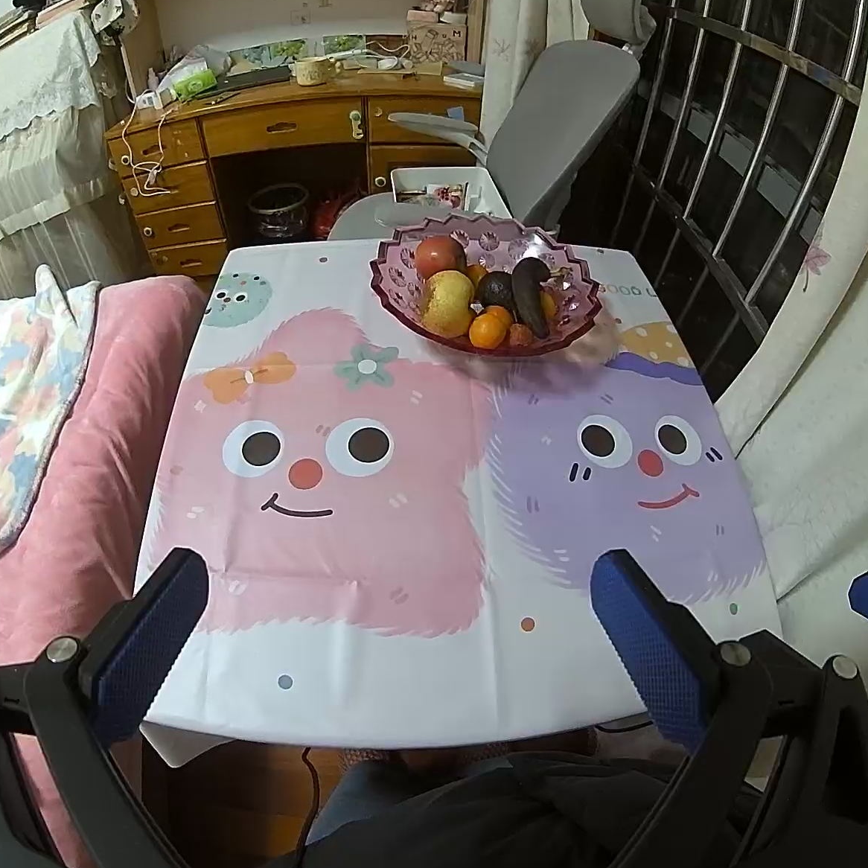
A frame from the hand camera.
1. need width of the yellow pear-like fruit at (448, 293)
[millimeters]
52 millimeters.
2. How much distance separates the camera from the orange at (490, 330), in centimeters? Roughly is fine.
48 centimeters.
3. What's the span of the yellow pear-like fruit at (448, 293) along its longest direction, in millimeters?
73 millimeters.
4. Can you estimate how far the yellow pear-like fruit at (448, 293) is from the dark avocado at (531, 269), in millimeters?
125 millimeters.
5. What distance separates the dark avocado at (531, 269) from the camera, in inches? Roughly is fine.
20 inches.
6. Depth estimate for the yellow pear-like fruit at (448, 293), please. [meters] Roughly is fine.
0.47 meters.
